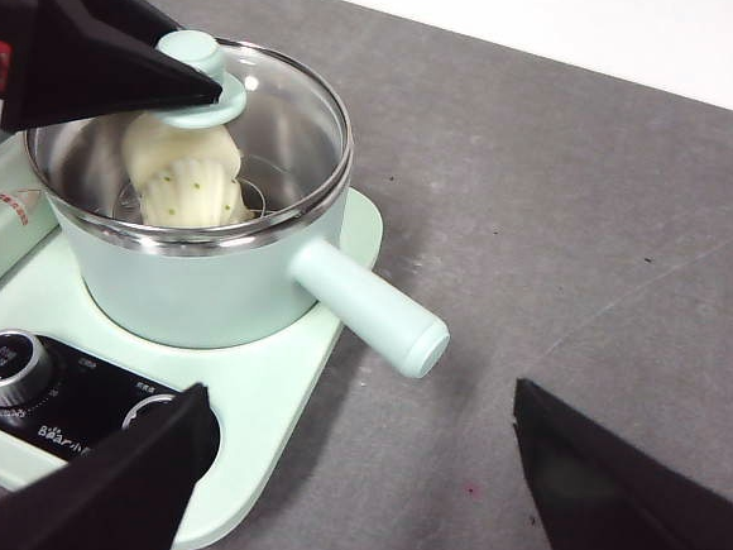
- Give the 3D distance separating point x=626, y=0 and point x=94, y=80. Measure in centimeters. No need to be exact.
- 58cm
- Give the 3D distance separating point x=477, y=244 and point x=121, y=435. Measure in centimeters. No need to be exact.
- 39cm
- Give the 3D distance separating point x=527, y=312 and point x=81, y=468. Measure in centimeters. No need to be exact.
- 37cm
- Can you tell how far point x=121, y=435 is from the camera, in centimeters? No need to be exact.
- 10cm
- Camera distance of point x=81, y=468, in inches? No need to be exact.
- 3in
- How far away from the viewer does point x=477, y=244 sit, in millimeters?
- 462mm
